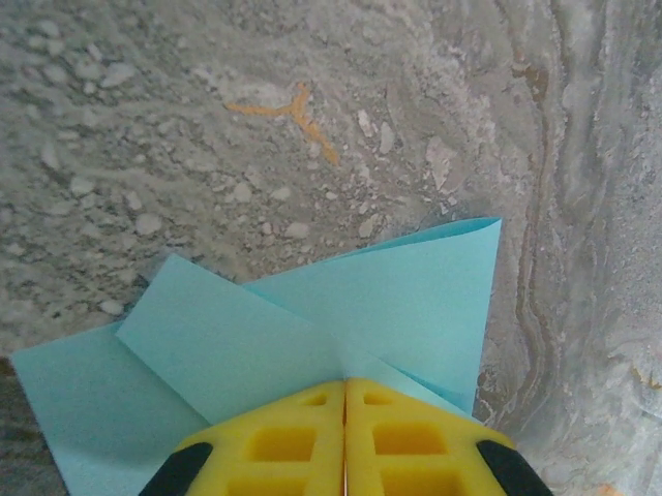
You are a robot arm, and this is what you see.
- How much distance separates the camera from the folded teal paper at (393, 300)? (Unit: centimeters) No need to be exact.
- Roughly 9 centimetres from the viewpoint.
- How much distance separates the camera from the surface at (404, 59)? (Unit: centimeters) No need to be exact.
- Roughly 7 centimetres from the viewpoint.
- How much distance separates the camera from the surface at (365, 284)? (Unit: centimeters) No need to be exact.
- Roughly 8 centimetres from the viewpoint.
